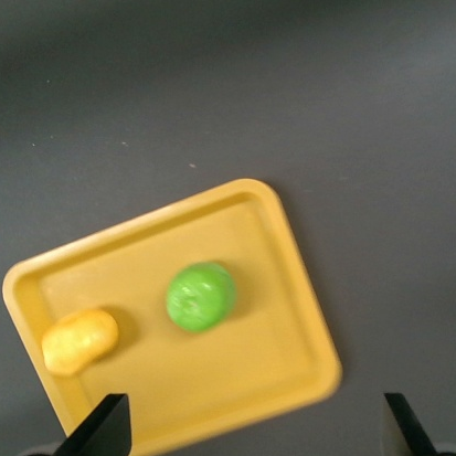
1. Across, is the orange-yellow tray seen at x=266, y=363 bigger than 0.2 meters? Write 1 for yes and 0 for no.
1
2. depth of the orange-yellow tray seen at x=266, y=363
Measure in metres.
roughly 0.501 meters
